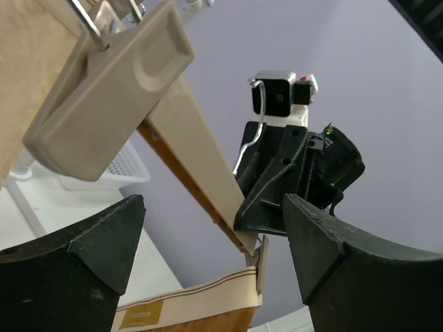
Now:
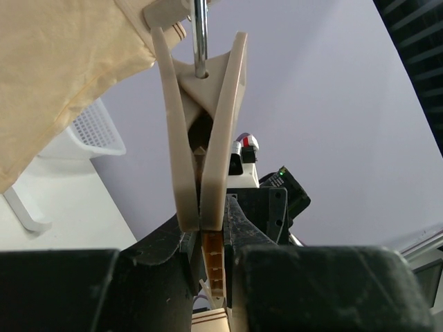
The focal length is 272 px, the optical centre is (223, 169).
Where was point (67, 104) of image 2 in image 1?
[31, 114]
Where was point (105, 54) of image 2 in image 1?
[55, 64]
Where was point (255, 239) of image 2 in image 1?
on the gripper
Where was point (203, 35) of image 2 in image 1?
moved
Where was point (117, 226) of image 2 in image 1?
[147, 251]
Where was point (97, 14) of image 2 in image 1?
[40, 29]
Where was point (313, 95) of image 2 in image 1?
[327, 94]
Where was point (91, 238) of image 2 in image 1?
hidden
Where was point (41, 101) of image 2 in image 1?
[9, 113]
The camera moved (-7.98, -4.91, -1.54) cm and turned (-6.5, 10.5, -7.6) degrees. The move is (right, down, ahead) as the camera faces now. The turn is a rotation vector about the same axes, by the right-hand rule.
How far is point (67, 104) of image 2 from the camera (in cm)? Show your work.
In image 1: (31, 114)
Lens distortion: small
With the camera's turn undone = (31, 114) rotated by (6.5, -10.5, 7.6) degrees = (-52, 34)
Shift in x = -52 - 67 = -119 px
Pixels from centre = -52 - 223 = -275 px
Depth = (focal length * move right - pixels from centre * move ahead) / shift = (272 * (-7.98) - (-275) * (-1.54)) / (-119) = (-2170.56 - 423.5) / (-119) = -2594.06 / (-119) = 21.8 cm
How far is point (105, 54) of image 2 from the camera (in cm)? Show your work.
In image 1: (55, 64)
Lens distortion: small
With the camera's turn undone = (55, 64) rotated by (6.5, -10.5, 7.6) degrees = (-16, -23)
Shift in x = -16 - 105 = -121 px
Pixels from centre = -16 - 223 = -239 px
Depth = (focal length * move right - pixels from centre * move ahead) / shift = (272 * (-7.98) - (-239) * (-1.54)) / (-121) = (-2170.56 - 368.06) / (-121) = -2538.62 / (-121) = 21.0 cm
